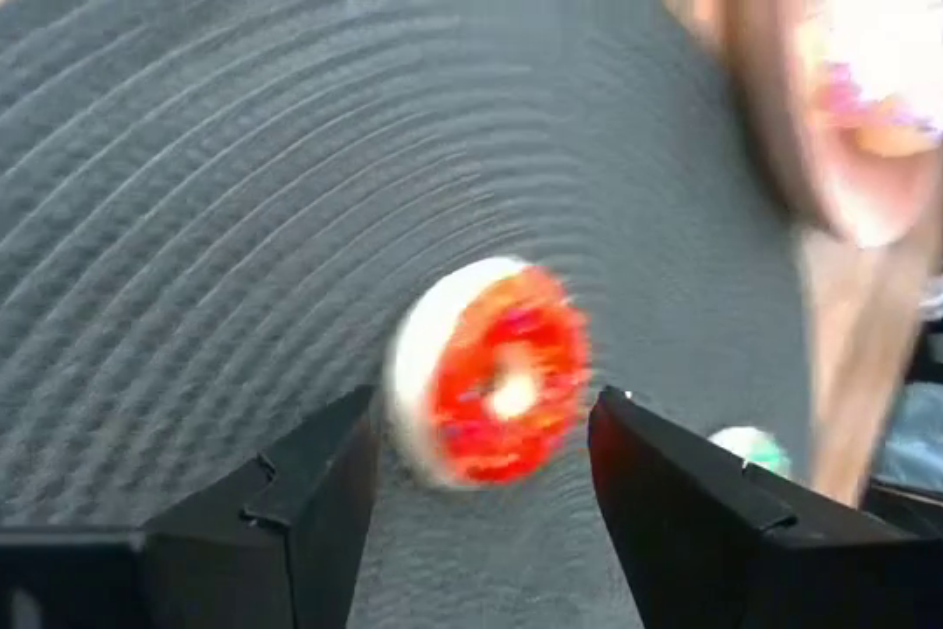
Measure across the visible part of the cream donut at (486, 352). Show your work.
Real size ≈ 4.8 cm
Edge pixels: (485, 261), (485, 484)
Apparent size = 484 - 261 = 223 px
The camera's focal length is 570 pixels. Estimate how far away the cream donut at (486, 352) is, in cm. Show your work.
Depth = focal length · real size / apparent size = 570 · 4.8 / 223 = 12.3 cm
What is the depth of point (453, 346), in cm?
10.9
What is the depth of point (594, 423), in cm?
9.7
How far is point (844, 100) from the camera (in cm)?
19.7
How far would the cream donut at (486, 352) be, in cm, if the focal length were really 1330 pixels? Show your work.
Depth = focal length · real size / apparent size = 1330 · 4.8 / 223 = 28.6 cm
